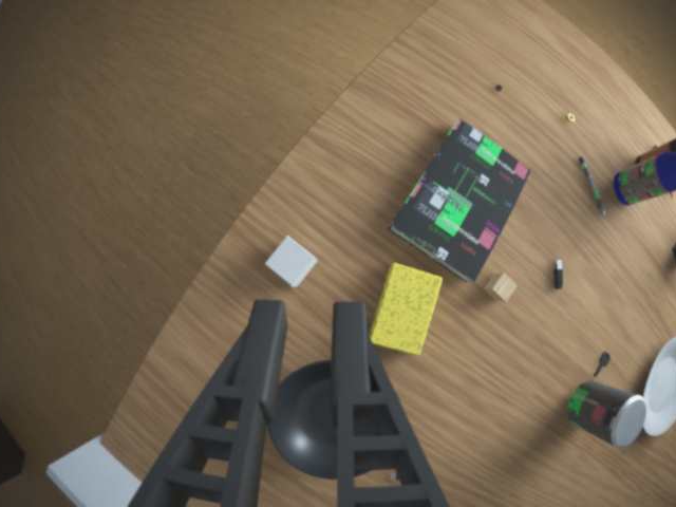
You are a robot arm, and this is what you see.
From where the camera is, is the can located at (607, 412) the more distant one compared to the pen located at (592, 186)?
Nope.
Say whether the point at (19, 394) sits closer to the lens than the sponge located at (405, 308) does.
Nope.
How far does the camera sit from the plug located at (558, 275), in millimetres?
378 millimetres from the camera.
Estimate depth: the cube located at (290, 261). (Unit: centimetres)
35.1 centimetres, roughly.
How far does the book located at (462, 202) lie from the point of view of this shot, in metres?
It's about 0.371 metres away.
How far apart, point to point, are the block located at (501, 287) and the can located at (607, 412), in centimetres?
roughly 23.1 centimetres
